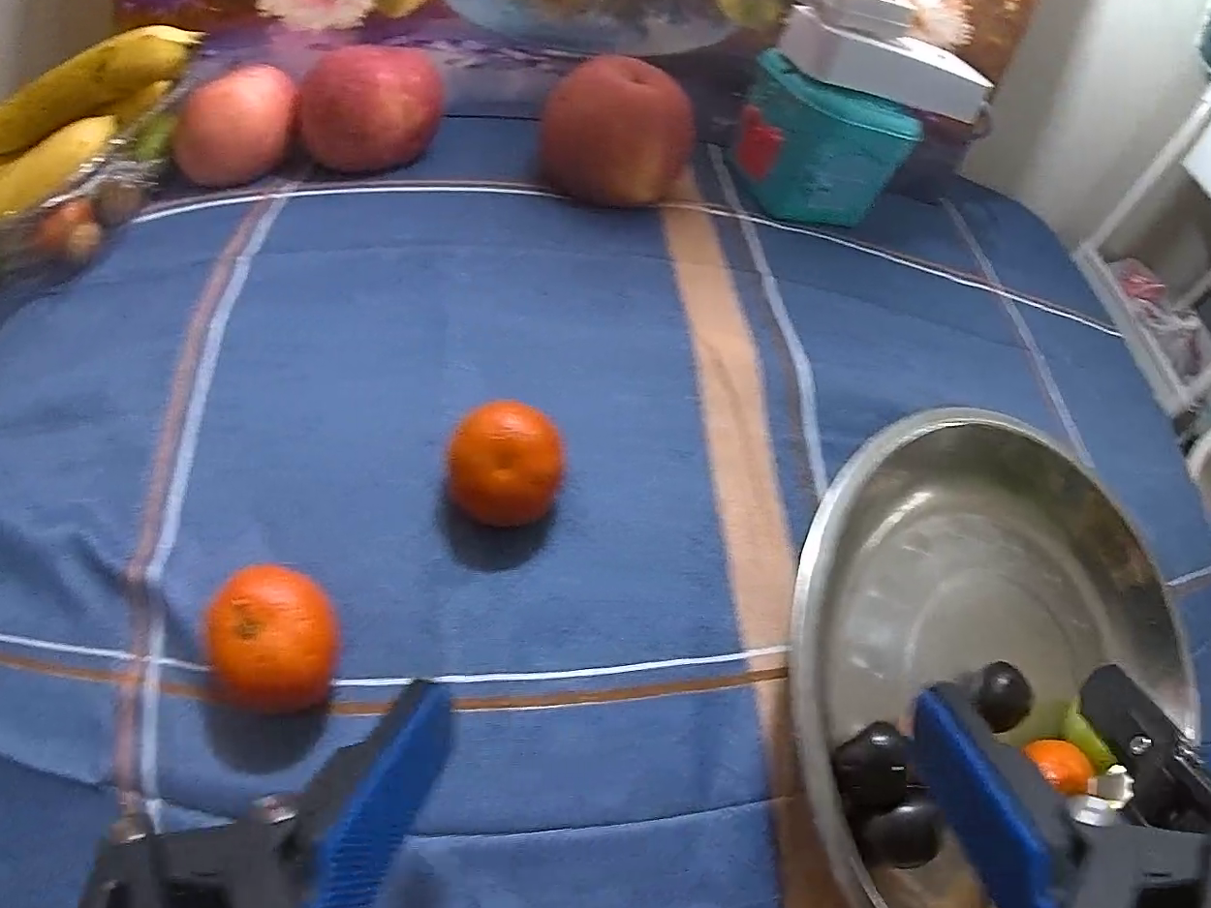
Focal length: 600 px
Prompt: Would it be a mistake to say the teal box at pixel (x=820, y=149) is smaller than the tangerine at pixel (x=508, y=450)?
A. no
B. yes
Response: B.

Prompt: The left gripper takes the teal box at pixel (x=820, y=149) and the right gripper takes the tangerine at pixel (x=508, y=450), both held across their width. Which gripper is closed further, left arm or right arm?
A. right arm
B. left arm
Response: A.

